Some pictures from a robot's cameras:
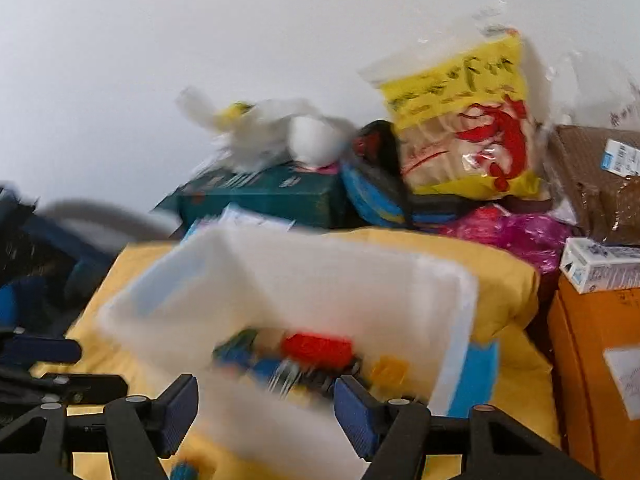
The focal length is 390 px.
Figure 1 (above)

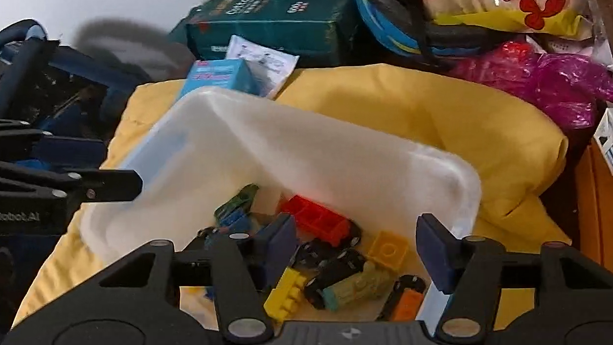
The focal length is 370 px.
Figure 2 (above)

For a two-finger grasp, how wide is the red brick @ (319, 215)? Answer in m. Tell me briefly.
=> A grasp on the red brick @ (319, 215) requires a jaw opening of about 0.030 m.
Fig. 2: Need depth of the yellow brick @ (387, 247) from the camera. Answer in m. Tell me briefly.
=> The camera is separated from the yellow brick @ (387, 247) by 0.321 m.
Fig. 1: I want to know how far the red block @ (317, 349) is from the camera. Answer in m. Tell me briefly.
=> Along the camera's viewing axis, the red block @ (317, 349) is 0.387 m out.
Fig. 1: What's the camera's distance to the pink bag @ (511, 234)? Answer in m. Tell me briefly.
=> Seen from the camera, the pink bag @ (511, 234) lies at a depth of 0.424 m.
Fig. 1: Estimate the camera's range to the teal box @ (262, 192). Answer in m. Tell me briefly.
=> The teal box @ (262, 192) is at a depth of 0.581 m.
